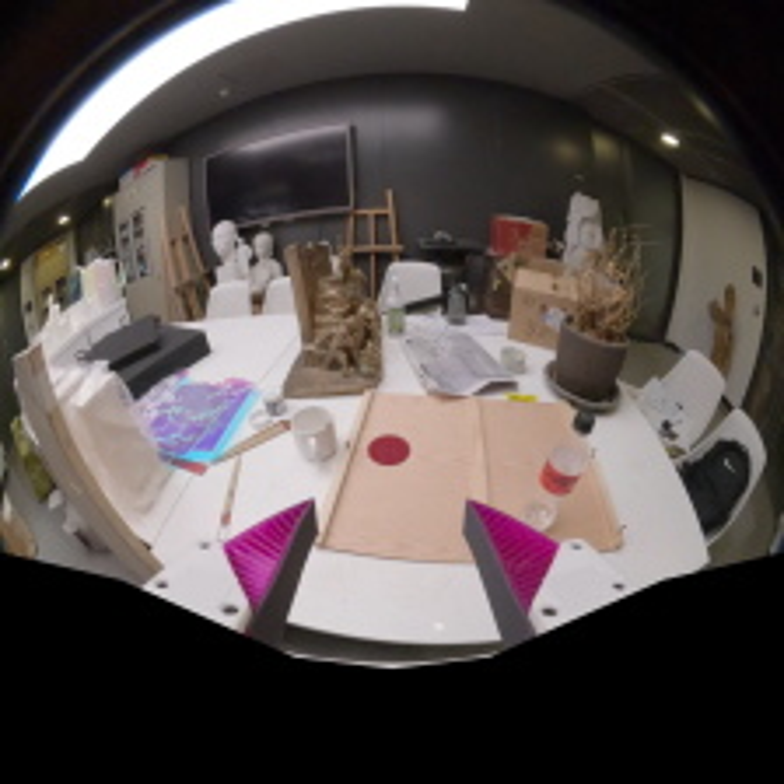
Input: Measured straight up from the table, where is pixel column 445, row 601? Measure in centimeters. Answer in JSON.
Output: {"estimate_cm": 0.0}
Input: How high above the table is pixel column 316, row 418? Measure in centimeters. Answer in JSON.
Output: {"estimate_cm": 5.8}
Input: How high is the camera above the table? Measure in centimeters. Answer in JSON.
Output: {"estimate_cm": 46.6}
